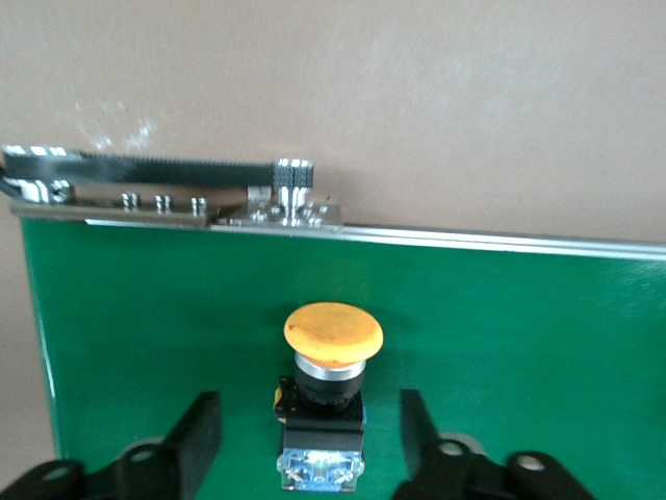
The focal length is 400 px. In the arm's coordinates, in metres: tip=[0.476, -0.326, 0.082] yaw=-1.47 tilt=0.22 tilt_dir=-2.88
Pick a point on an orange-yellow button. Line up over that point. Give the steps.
Orange-yellow button: at (334, 333)
Where the gripper would land: (310, 407)
Error right in the picture: about 0.010 m
Error up in the picture: about 0.030 m
Picture right, in the arm's axes = (cos(yaw), sin(yaw)) = (cos(-1.47), sin(-1.47)) = (0.101, -0.995)
Picture up, in the arm's axes = (-sin(yaw), cos(yaw)) = (0.995, 0.101)
Move = error right * picture right + error up * picture up = 0.010 * (0.101, -0.995) + 0.030 * (0.995, 0.101) = (0.031, -0.007) m
Target = tip + move = (0.476, -0.326) + (0.031, -0.007) = (0.507, -0.333) m
Distance to move = sqrt(0.031^2 + (-0.007)^2) = 0.032 m
Lined up already (within 0.02 m)? 0.032 >= 0.02, so no
